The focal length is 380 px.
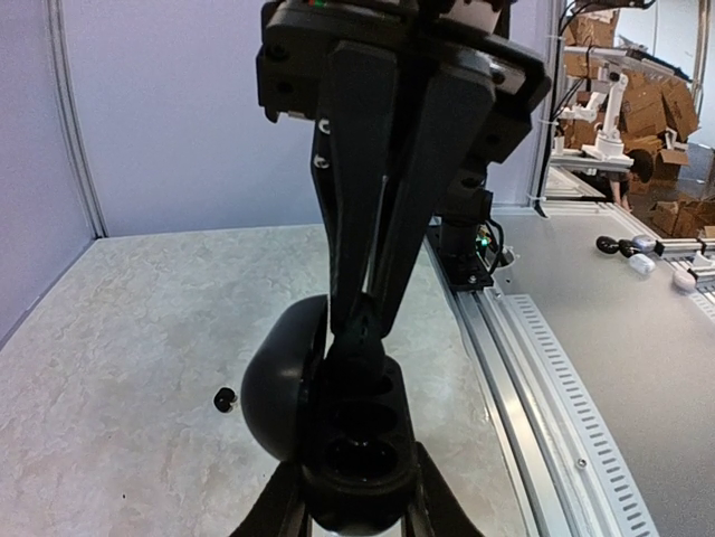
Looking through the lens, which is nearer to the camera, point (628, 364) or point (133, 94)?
point (628, 364)

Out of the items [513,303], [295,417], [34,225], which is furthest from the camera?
[34,225]

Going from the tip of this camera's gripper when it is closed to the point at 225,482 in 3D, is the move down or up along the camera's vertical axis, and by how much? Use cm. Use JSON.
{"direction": "down", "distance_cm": 14.8}

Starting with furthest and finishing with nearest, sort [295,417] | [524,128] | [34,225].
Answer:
[34,225] → [524,128] → [295,417]

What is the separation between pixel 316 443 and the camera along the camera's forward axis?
72 mm

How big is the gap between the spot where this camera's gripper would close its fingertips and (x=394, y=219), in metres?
0.065

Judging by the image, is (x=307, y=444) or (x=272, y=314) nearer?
(x=307, y=444)

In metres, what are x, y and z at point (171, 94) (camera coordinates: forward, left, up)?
(0.647, 0.364, 0.334)

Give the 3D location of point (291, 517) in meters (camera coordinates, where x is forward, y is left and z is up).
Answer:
(0.067, 0.013, -0.053)

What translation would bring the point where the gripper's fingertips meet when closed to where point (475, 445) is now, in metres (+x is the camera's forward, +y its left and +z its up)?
(0.232, -0.116, -0.123)

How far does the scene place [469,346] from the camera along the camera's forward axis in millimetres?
446

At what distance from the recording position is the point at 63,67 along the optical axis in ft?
1.884

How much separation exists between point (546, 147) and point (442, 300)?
0.461 metres

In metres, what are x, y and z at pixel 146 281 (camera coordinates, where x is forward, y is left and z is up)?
(0.581, 0.353, -0.031)

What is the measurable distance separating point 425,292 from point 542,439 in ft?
0.890

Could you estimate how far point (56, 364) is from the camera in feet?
1.331

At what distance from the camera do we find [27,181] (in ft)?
1.748

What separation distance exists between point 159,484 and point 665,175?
15.856 ft

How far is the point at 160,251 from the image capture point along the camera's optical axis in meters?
0.667

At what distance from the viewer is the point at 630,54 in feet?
1.666

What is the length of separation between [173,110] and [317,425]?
0.766m

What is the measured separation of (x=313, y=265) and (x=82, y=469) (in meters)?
0.445

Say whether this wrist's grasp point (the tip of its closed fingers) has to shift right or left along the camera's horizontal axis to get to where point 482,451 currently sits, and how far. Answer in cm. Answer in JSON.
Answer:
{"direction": "right", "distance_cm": 12.1}

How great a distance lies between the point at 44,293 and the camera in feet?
1.879

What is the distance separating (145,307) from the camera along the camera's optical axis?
1.707ft

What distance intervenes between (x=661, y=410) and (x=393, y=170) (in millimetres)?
458

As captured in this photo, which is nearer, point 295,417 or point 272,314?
point 295,417
